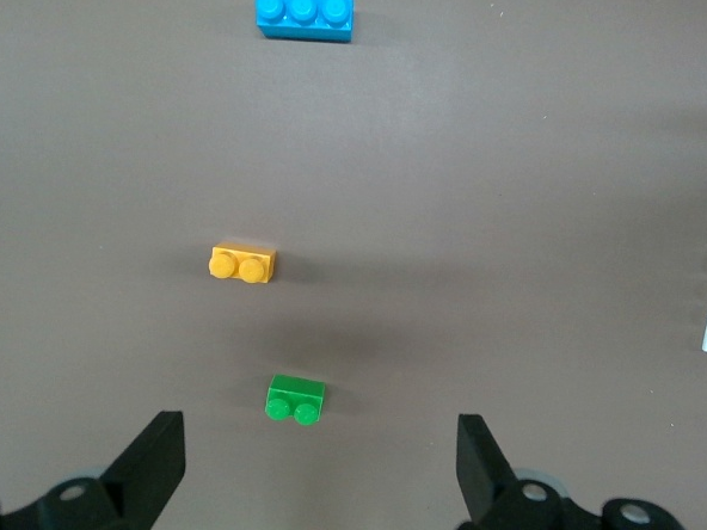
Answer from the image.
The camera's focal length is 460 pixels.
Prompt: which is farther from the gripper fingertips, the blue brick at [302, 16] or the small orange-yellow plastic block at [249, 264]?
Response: The blue brick.

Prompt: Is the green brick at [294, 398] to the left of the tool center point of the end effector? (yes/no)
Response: Yes.

